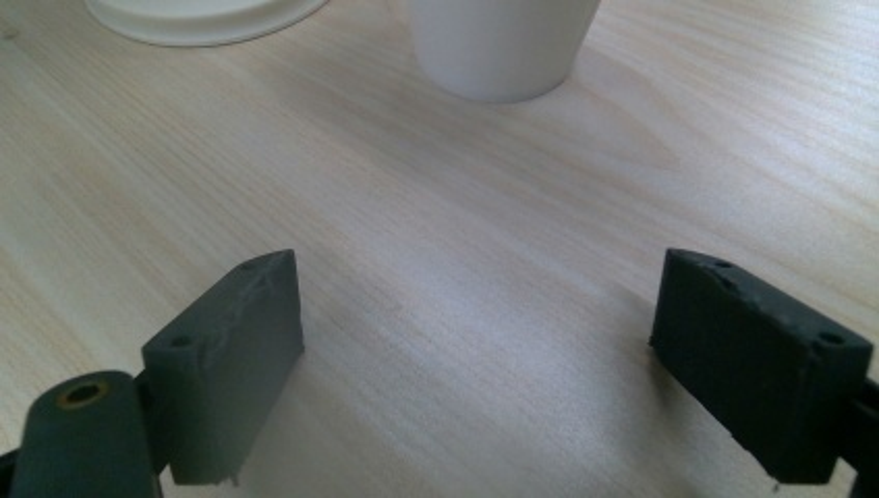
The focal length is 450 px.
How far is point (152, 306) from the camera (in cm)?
10.8
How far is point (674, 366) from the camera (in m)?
0.09
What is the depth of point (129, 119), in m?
0.14
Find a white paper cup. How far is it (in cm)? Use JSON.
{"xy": [496, 46], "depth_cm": 12.3}
